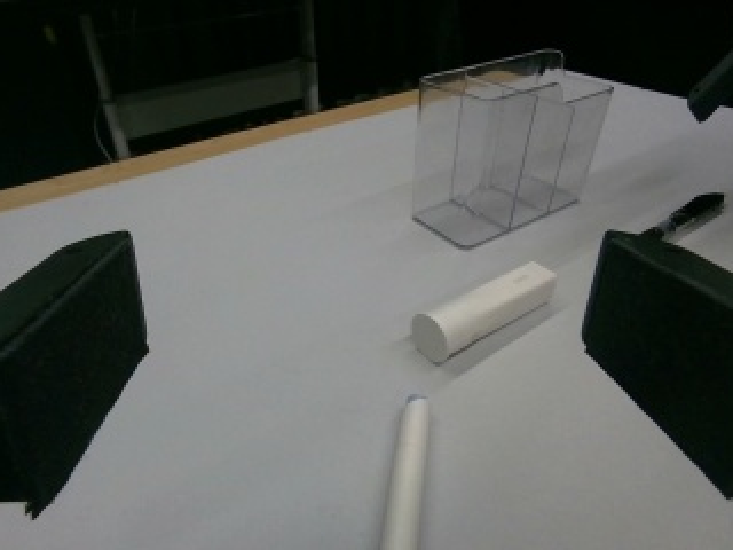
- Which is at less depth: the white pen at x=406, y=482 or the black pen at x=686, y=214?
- The white pen sits closer.
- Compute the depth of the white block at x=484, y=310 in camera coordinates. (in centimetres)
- That's 26.5 centimetres.
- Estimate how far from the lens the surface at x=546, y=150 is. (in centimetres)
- About 33.9 centimetres from the camera.
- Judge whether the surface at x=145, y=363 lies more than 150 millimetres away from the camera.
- yep
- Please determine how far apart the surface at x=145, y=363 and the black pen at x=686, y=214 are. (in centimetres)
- Roughly 37.3 centimetres.
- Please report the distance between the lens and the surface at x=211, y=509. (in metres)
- Around 0.194 metres.
